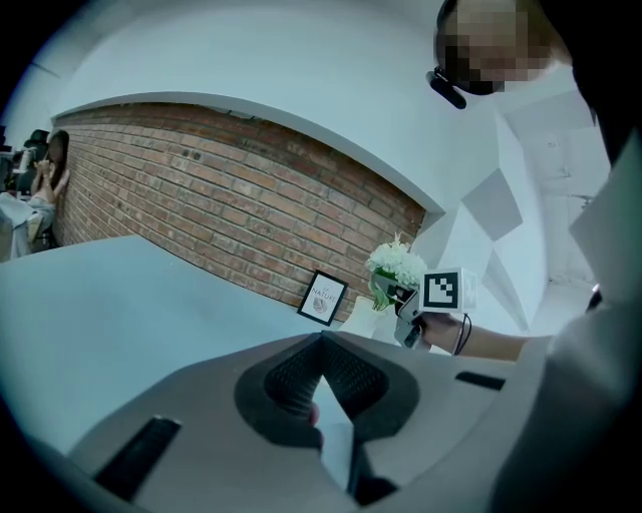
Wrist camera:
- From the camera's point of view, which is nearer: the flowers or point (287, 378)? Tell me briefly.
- Of the flowers and point (287, 378), the camera is closer to point (287, 378).
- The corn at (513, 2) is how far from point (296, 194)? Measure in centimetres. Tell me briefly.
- I don't see the corn anywhere in the frame.
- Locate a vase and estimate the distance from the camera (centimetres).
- (367, 319), 31.8 cm
